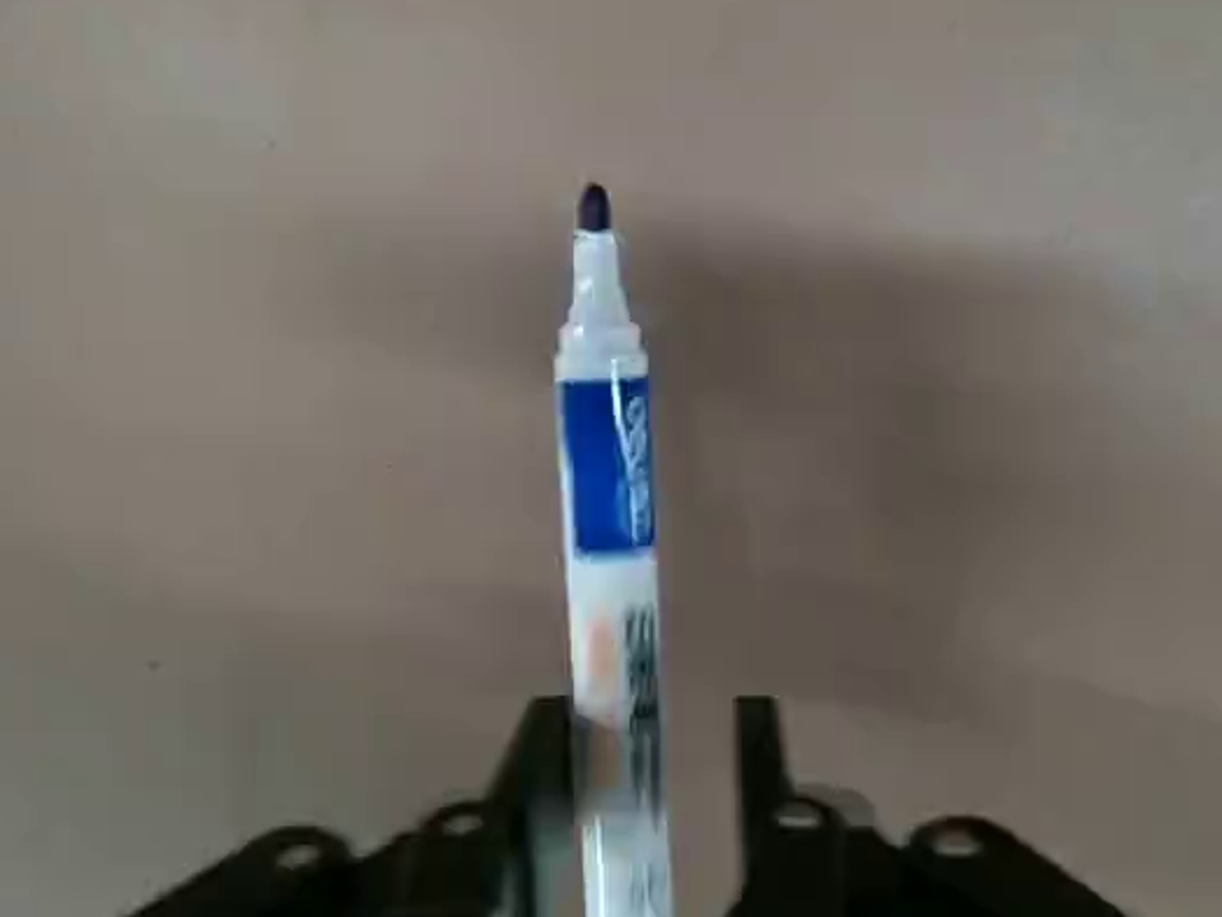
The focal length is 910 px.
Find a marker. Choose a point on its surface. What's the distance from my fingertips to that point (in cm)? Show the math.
Where the fingertips would meet: pixel (657, 736), depth ≈ 15.6 cm
Marker: pixel (602, 358), depth ≈ 13.7 cm
Forward = object depth - fingertip depth = 13.7 - 15.6 = -1.9 cm
Right of the fingertips ≈ -0.7 cm
Down from the fingertips ≈ -6.4 cm
Distance = √(forward² + right² + down²) = √((-1.9)² + (-0.7)² + (-6.4)²) = 6.7 cm
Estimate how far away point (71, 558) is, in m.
0.268
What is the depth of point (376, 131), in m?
0.217
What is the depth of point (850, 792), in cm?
21.2
